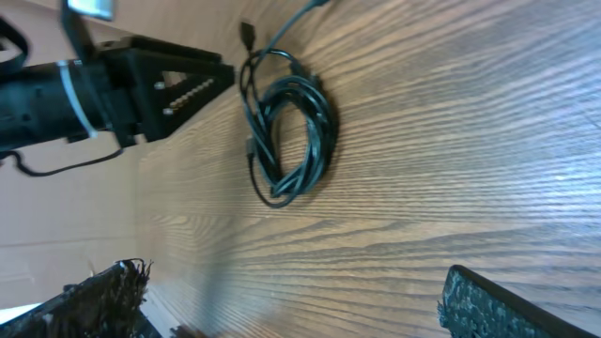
When point (104, 125) and point (154, 194) are compared by distance to the camera, the closer is point (104, 125).
The depth of point (40, 286) is 0.758 metres.
Point (388, 145) lies at a distance from point (300, 122) of about 0.104 metres.
The additional distance from the camera to point (164, 228), beyond point (388, 145), is 0.443 metres.
The depth of point (300, 122) is 0.295 metres.
The range from the camera to point (224, 293) is 0.420 metres.
distance from point (104, 125) to point (40, 286) is roughly 0.792 metres
